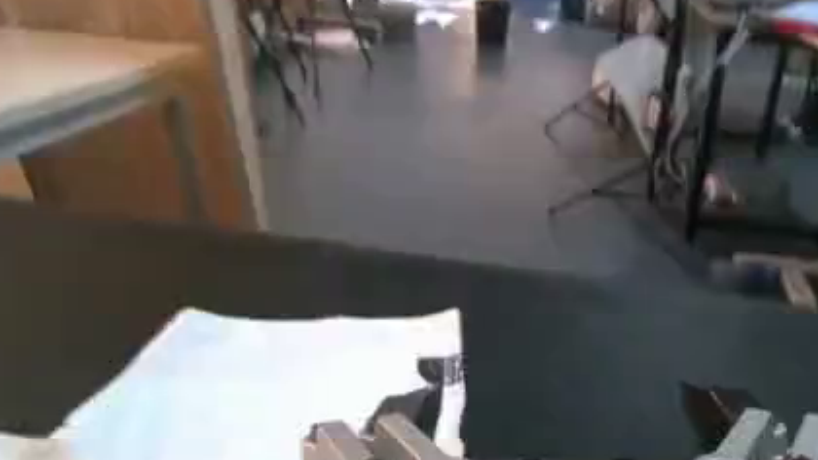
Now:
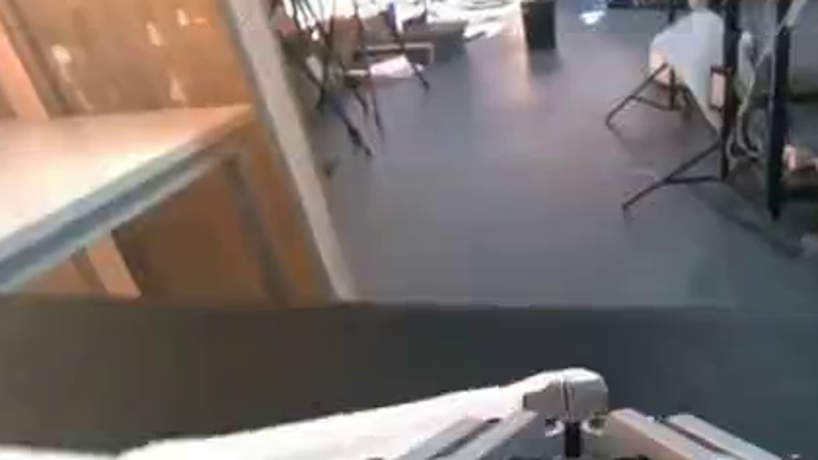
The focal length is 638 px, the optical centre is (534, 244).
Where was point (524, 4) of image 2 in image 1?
[479, 2]
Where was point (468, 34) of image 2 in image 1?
[419, 20]
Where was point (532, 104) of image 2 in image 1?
[475, 99]
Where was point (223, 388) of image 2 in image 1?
[170, 295]
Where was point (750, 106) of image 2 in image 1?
[681, 134]
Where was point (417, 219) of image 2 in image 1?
[344, 194]
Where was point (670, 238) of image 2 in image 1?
[590, 247]
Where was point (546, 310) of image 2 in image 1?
[478, 266]
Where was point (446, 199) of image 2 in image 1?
[376, 179]
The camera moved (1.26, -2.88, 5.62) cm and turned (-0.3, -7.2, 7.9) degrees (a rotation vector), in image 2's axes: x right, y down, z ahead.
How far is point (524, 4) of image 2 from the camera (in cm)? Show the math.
In image 1: (479, 2)
Lens distortion: small
With the camera's turn undone = (479, 2) rotated by (0.3, 7.2, -7.9) degrees = (526, 4)
Disparity in x = 526 - 524 = 2 px, too small to triangulate
Depth ≈ 516.3 cm
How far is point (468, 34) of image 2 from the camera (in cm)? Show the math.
In image 1: (419, 20)
Lens distortion: small
With the camera's turn undone = (419, 20) rotated by (0.3, 7.2, -7.9) degrees = (471, 32)
Disparity in x = 471 - 468 = 3 px, too small to triangulate
Depth ≈ 579.6 cm
